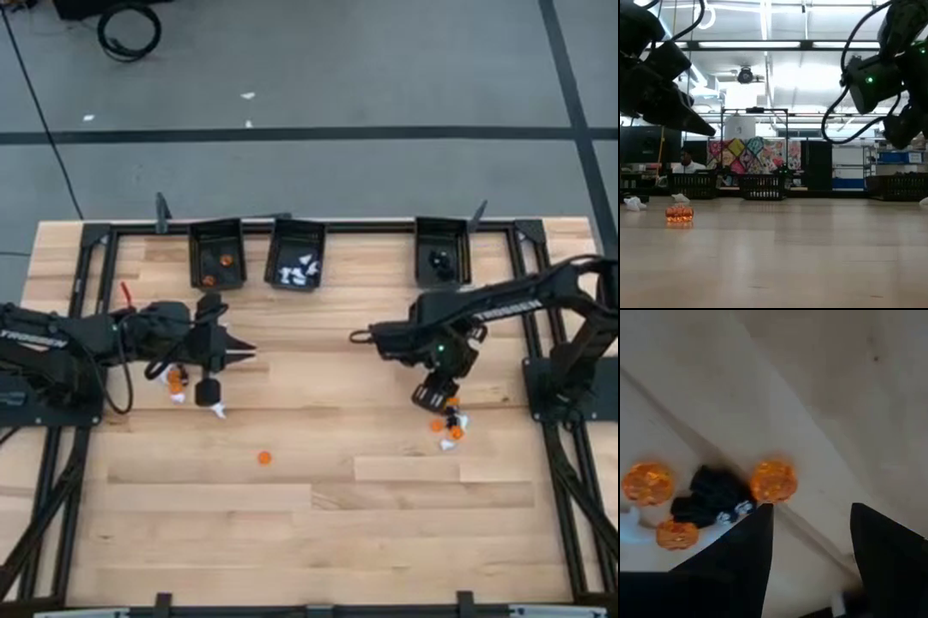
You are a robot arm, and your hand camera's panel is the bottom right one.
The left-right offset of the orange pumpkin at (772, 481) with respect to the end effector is 1.8 centimetres to the left.
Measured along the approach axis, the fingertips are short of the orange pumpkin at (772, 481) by 2.6 centimetres.
